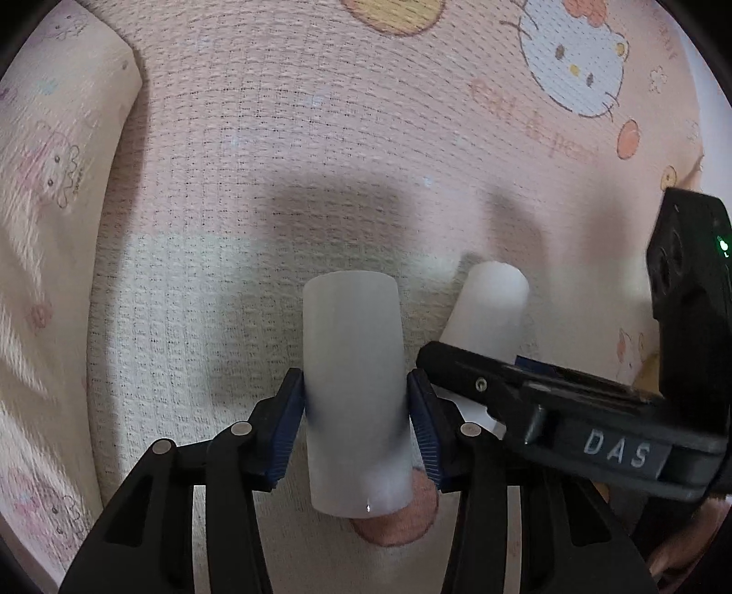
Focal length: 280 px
[request] Does a 8.7 centimetres opening suffice to grasp the white cylinder at <359, 446> across its width?
[reply] yes
